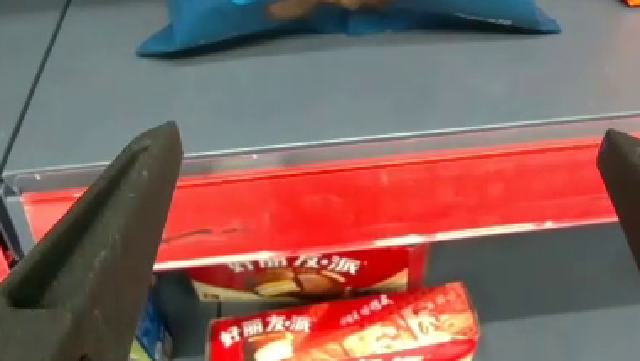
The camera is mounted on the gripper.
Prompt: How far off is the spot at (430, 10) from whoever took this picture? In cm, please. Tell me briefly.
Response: That's 24.4 cm.

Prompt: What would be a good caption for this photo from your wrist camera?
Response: A robot gripper reaches toward store shelves stocked with packaged snacks.

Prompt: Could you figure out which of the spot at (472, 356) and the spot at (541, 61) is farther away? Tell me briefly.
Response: I think the spot at (472, 356).

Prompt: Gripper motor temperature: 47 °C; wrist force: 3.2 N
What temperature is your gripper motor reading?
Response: 47 °C

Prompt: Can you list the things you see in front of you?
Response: I see two dark gripper fingers, grey shelves with a red front strip, a blue bag, red boxes with Chinese writing, and part of a blue package.

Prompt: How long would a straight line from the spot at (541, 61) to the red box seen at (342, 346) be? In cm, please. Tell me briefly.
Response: Best guess: 31.2 cm.

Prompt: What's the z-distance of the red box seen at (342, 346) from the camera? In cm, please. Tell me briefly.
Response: The red box seen at (342, 346) sits about 47.8 cm away.

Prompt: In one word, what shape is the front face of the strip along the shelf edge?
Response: Rectangular

